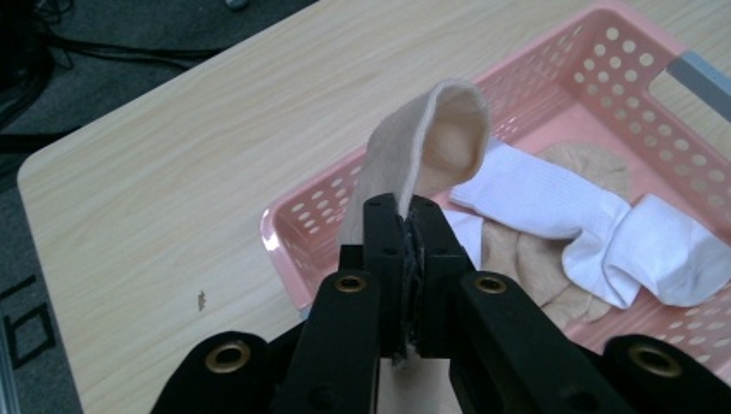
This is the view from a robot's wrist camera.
(1) Find the distance between pixel x=212, y=245 and the camera. Measure in mm. Number only.
Solution: 316
(2) How far away does the beige fabric sock located at x=414, y=164 sit from the point where this was shot? Measure in mm. Number only.
Solution: 112
(3) Looking at this photo, what's the depth of pixel x=206, y=235? Measure in mm. Number only.
Solution: 319
(4) What is the direct line distance between pixel x=580, y=114 and pixel x=406, y=295? Measure in mm. Number only.
Solution: 317
